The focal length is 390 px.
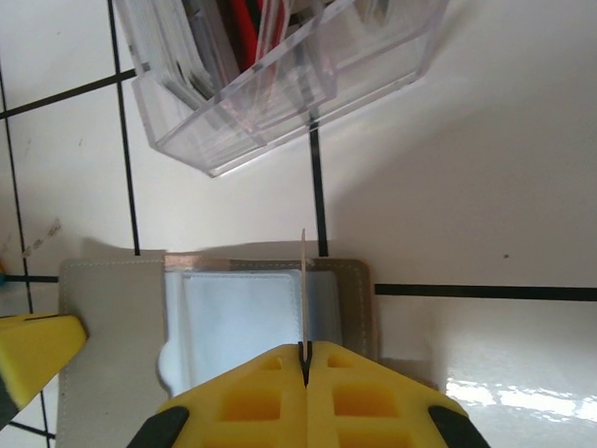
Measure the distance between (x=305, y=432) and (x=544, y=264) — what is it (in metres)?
0.093

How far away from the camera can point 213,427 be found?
0.193ft

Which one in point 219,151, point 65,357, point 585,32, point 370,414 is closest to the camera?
point 370,414

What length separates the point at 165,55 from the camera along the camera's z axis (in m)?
0.096

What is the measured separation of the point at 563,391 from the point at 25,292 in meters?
0.278

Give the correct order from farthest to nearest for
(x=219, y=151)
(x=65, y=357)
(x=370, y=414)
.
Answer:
1. (x=65, y=357)
2. (x=219, y=151)
3. (x=370, y=414)

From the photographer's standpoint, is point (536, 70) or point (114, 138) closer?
point (536, 70)

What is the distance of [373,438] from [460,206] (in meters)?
0.084

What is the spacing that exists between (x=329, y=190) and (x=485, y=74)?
0.062m

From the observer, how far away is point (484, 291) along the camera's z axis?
12.1 centimetres

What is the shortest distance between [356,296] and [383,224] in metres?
0.028

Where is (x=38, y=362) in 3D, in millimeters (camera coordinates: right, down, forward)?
(-113, 61, 165)

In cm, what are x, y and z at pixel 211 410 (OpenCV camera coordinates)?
(-1.4, 3.1, 6.3)

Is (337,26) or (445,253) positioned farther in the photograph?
(445,253)

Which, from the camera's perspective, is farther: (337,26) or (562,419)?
(562,419)

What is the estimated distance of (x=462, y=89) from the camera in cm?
11.8

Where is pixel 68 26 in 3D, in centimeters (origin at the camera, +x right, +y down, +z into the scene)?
(-11.9, -10.2, 19.6)

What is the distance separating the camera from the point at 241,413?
73 mm

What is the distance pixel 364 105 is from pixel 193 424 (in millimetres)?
110

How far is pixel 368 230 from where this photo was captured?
136mm

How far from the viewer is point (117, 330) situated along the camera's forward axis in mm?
197

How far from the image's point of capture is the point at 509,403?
0.396ft

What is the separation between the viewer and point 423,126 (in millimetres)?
125
